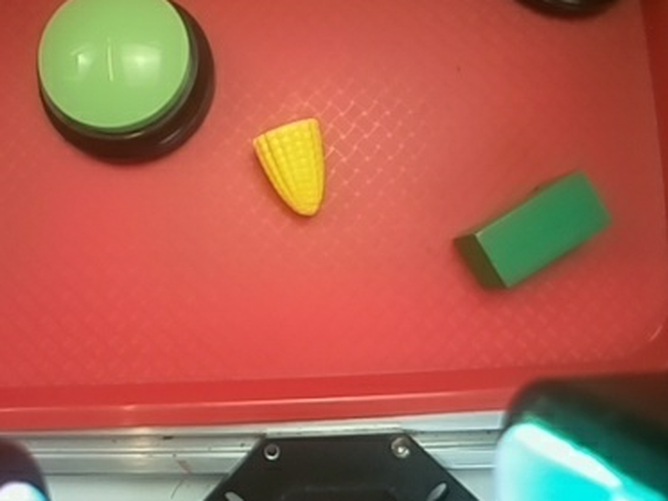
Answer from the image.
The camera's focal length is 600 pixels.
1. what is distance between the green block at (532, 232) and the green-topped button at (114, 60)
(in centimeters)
20.3 centimeters.
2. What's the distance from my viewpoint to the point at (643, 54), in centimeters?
32.2 centimeters.
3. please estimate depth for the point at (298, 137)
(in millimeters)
278 millimeters.
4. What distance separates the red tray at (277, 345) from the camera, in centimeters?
28.5 centimeters.
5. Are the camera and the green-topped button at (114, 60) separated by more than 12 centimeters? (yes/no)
Yes.
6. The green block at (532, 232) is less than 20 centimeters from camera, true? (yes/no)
No.
